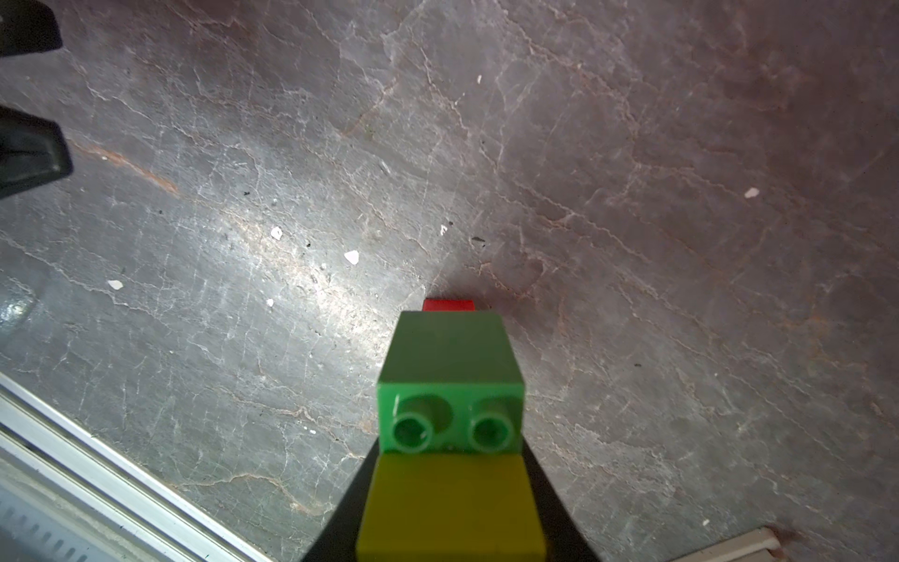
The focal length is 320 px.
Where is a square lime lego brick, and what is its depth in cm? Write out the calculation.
Pixel: (451, 385)
Edges: (378, 382), (523, 382)
Apparent span = 523 − 378 = 145 px
Real span ≈ 3.1 cm
Distance = focal length × real span / apparent span = 320 × 3.1 / 145 = 6.8 cm
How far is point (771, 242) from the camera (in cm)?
19.2
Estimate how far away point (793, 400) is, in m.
0.218
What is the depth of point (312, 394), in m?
0.225
